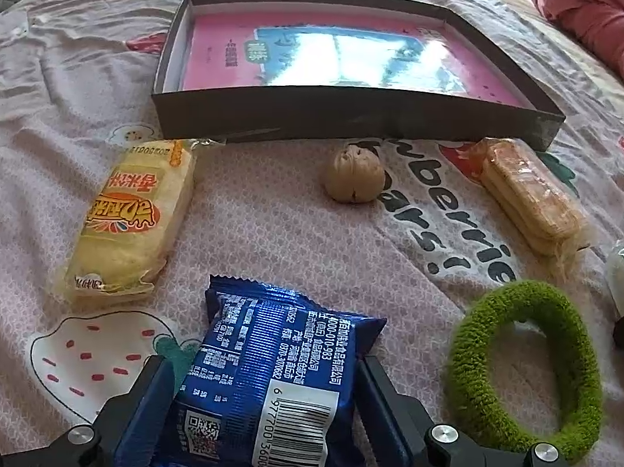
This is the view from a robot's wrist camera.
Which way the shallow dark box at (234, 114) moves to reach the yellow cake packet at (133, 219), left or right in the image: left.
toward the blue snack packet at (260, 416), the camera-relative depth direction for the shallow dark box at (234, 114): closer
The position of the shallow dark box at (234, 114), relative to the walnut at (352, 177) in the camera's left/right, up/down and forward/back directions, is 2.4 in to the left, 1.7 in up and 0.8 in forward.
With the blue snack packet at (260, 416) as the reference, the yellow cake packet at (133, 219) lies to the left in the picture.
Sliding the walnut over to the blue snack packet at (260, 416) would move it in the image in this vertical direction: down.
